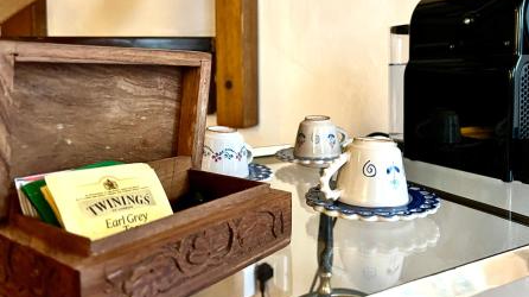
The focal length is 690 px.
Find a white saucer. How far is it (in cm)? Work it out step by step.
Pixel: (377, 214)
Endpoints: (307, 203), (439, 207)
Size in the image = sqrt((439 - 307)^2 + (207 - 203)^2) = 132 px
Real size: about 12.3 cm
Depth = focal length * real size / size in the image = 690 * 12.3 / 132 = 64.3 cm
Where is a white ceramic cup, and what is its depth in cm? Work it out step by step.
Pixel: (368, 175)
Endpoints: (320, 179), (403, 172)
Size in the image = sqrt((403 - 320)^2 + (179 - 172)^2) = 83 px
Real size: about 7.8 cm
Depth = focal length * real size / size in the image = 690 * 7.8 / 83 = 64.8 cm
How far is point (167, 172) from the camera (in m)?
0.61
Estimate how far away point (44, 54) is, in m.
0.51
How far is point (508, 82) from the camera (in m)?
0.72
